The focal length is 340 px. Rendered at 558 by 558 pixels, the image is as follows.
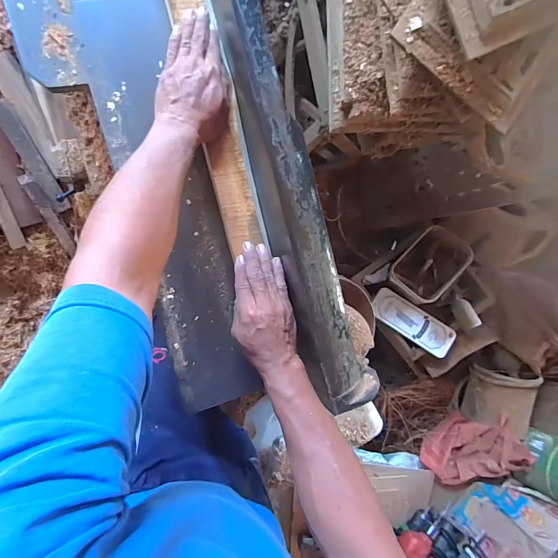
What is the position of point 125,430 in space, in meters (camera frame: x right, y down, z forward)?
(-0.095, 0.092, 0.204)

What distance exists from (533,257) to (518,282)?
0.141 m

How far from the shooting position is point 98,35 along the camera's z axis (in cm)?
45.2

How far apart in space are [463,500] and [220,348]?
1062mm

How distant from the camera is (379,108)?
617 mm

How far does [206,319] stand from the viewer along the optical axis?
51.3cm

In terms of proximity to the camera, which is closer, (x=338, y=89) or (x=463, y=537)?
(x=338, y=89)

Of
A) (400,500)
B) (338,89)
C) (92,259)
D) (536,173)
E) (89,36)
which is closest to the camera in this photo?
(92,259)

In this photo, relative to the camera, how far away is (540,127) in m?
1.137

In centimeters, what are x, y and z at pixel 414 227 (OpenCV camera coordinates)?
(47.6, -18.7, 127.4)

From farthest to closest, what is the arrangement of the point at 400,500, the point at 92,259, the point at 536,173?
the point at 536,173, the point at 400,500, the point at 92,259

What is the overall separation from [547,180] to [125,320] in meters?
1.402

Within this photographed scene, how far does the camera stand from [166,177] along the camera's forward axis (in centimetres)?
34.3

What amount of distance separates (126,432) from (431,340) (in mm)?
1070

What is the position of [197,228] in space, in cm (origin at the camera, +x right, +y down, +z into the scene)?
(-12.3, -7.5, 49.7)

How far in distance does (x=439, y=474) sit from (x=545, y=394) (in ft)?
1.557

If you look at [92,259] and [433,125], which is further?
[433,125]

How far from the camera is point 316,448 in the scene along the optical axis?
411 millimetres

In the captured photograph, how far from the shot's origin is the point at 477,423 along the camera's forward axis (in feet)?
3.737

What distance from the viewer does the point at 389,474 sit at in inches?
41.96

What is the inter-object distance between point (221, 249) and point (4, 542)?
16.22 inches

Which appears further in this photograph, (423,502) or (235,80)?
(423,502)

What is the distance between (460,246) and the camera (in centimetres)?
109.9
